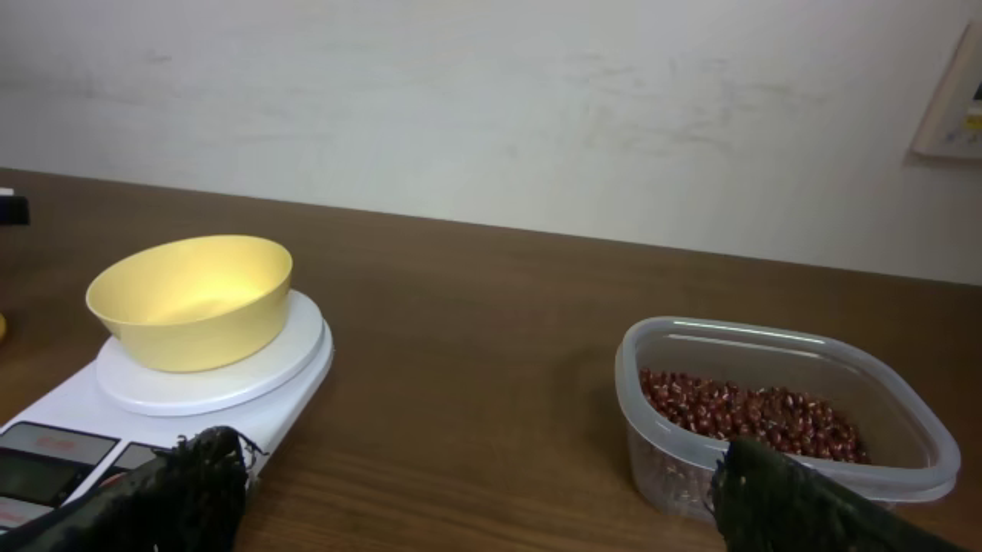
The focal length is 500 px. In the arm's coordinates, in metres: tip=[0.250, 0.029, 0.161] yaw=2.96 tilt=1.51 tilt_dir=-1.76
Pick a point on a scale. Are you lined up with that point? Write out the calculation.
Scale: pixel (117, 414)
Where the gripper would land if it went straight down: below the image
Error right in the image ≈ -0.216 m
Error up in the image ≈ 0.152 m
Image right, in the arm's axes = (cos(yaw), sin(yaw)) = (cos(2.96), sin(2.96)) = (-0.984, 0.181)
Image up, in the arm's axes = (-sin(yaw), cos(yaw)) = (-0.181, -0.984)
Move = error right × image right + error up × image up = -0.216 × (-0.984, 0.181) + 0.152 × (-0.181, -0.984) = (0.185, -0.189) m
Goal = tip + move = (0.250, 0.029) + (0.185, -0.189) = (0.435, -0.160) m
Length of the move = √(0.185² + (-0.189)²) = 0.264 m
Lined up (within 0.02 m)? 0.264 ≥ 0.02, so no
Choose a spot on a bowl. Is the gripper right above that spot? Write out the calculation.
Bowl: pixel (189, 299)
Where the gripper would land if it went straight down: below the image
Error right in the image ≈ -0.218 m
Error up in the image ≈ 0.249 m
Image right, in the arm's axes = (cos(yaw), sin(yaw)) = (cos(2.96), sin(2.96)) = (-0.984, 0.181)
Image up, in the arm's axes = (-sin(yaw), cos(yaw)) = (-0.181, -0.984)
Move = error right × image right + error up × image up = -0.218 × (-0.984, 0.181) + 0.249 × (-0.181, -0.984) = (0.169, -0.284) m
Goal = tip + move = (0.250, 0.029) + (0.169, -0.284) = (0.419, -0.255) m
Length of the move = √(0.169² + (-0.284)²) = 0.330 m
Lined up (within 0.02 m)? 0.330 ≥ 0.02, so no
